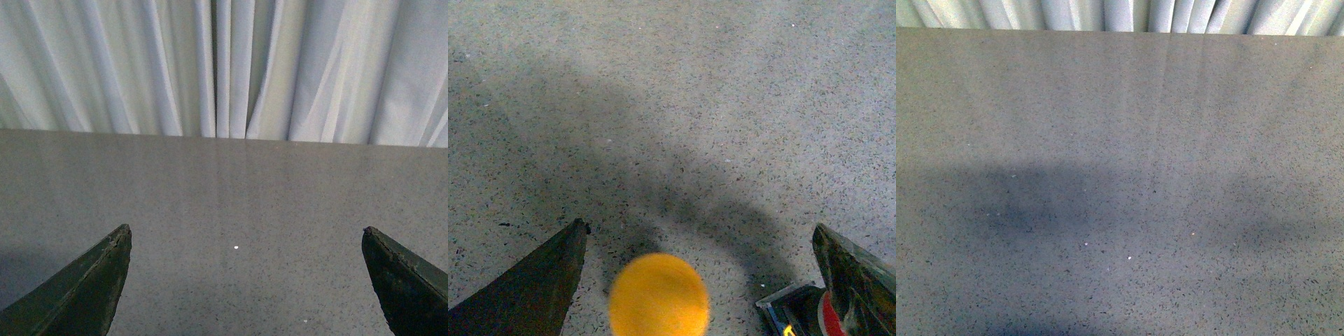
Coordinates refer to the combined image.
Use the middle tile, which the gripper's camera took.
Work out how far the grey speckled counter at (728, 83) is from the camera's viewpoint. [mm] Return JSON.
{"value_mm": 261}
What's the z-distance of the spot at pixel (794, 300) from the camera (mm)? Return JSON.
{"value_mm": 144}
For my depth test, please say which of the yellow button at (659, 294) and the dark box at (795, 311) is the farther object. Return JSON.
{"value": "dark box"}
Hey, which is nearer the camera, the spot at pixel (850, 167) or the spot at pixel (487, 297)? Return JSON.
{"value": "spot at pixel (487, 297)"}
